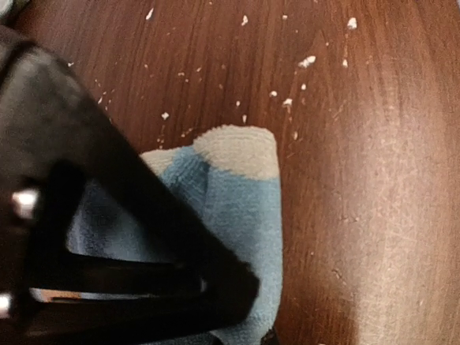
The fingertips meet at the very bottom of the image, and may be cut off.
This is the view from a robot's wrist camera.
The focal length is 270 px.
Prompt: Given the gripper's current pointing direction, how far ahead of the fingertips is the spotted blue towel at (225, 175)? I need it in inches.
Response: Around 1.1 inches forward.

Prompt: Where does the spotted blue towel sit laterally compared with the fingertips? I need it in inches.
Response: It's 0.3 inches to the left.

Prompt: How big a vertical shift, in the gripper's own frame, aims the gripper at the spotted blue towel? I need it in inches.
Response: About 2.1 inches up.

